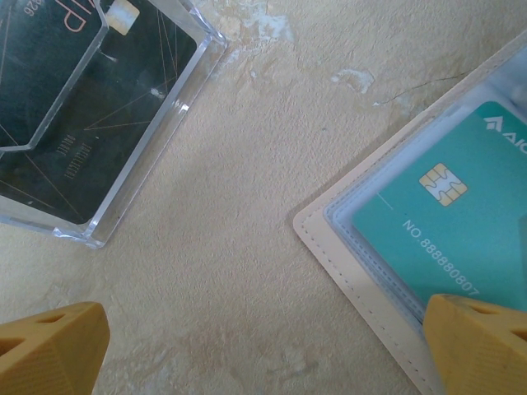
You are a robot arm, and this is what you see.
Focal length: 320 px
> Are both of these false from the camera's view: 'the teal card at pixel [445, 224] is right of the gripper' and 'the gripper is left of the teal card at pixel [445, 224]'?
no
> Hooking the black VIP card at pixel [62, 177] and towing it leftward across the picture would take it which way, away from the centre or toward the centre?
away from the centre
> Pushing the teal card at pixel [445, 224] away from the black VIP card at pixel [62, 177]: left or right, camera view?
right
